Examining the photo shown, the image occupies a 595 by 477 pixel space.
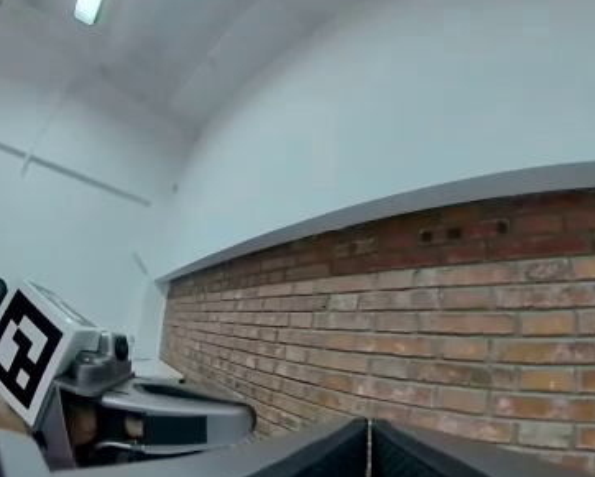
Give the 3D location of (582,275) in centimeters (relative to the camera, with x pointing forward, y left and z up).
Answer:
(28.8, -55.9, -3.9)

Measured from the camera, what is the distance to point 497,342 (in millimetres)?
370

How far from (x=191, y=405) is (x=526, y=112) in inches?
28.75

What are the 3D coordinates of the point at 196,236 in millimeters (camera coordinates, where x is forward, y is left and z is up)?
(1555, 613, 28)

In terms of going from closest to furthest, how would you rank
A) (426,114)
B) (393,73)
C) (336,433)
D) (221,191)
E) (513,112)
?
1. (336,433)
2. (513,112)
3. (426,114)
4. (393,73)
5. (221,191)

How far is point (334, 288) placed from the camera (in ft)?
2.544

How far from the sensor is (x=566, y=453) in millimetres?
166

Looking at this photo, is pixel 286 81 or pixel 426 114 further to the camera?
pixel 286 81

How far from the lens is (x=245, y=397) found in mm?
918

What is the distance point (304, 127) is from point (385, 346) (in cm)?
89.6

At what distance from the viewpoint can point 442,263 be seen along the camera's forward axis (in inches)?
21.23

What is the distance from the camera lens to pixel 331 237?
87.9 centimetres

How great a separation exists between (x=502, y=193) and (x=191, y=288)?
1.876 meters

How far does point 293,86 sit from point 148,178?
1916 mm

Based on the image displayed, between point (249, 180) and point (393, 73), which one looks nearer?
point (393, 73)

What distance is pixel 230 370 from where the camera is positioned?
106.2 centimetres

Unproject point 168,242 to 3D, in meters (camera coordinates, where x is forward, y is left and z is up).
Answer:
(2.149, 1.102, -0.004)

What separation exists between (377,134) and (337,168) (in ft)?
0.506

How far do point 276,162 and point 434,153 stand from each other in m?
0.693

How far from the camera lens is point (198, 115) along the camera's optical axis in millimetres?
2765

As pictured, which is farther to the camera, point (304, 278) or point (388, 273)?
point (304, 278)

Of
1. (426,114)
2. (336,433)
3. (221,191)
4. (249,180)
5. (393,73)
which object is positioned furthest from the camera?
(221,191)

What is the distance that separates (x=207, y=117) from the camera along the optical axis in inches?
108.95
